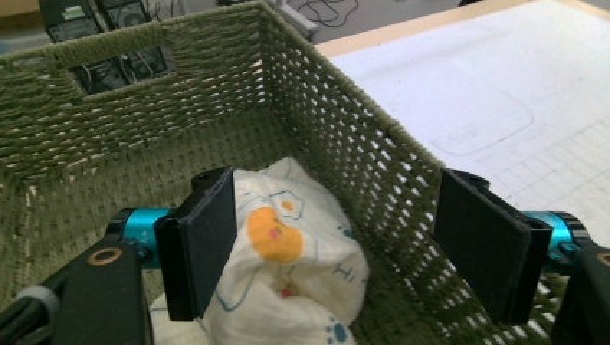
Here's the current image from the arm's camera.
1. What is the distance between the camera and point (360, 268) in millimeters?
199
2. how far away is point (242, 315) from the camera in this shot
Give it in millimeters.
143
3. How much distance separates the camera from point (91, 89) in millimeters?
1286
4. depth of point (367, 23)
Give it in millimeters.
1884
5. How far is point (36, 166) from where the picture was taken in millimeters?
279
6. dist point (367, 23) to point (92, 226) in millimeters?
1961
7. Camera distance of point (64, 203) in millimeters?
273
